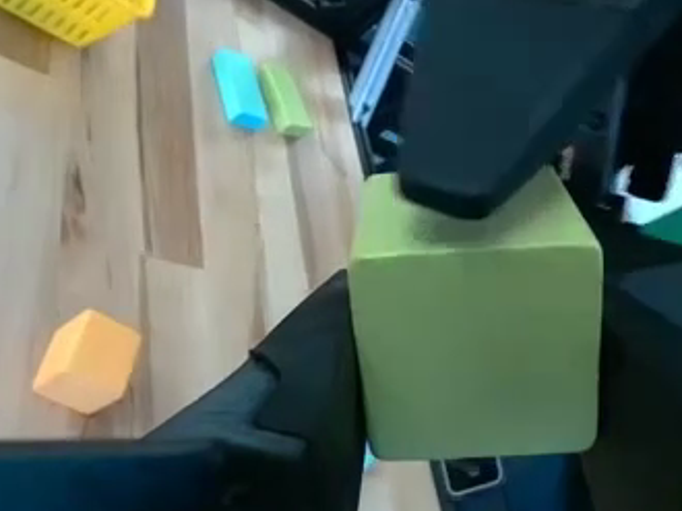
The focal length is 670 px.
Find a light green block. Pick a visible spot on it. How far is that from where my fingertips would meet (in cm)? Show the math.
Where the fingertips would meet: pixel (463, 305), depth ~ 11.0 cm
Light green block: pixel (474, 317), depth ~ 8.2 cm
Forward = object depth - fingertip depth = 8.2 - 11.0 = -2.8 cm
Right of the fingertips ~ -0.1 cm
Down from the fingertips ~ -0.3 cm
Straight-line distance = sqrt(forward**2 + right**2 + down**2) = sqrt((-2.8)**2 + (-0.1)**2 + (-0.3)**2) = 2.8 cm
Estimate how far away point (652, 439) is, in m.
0.070
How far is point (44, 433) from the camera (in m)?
0.286
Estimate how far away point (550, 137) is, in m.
0.084
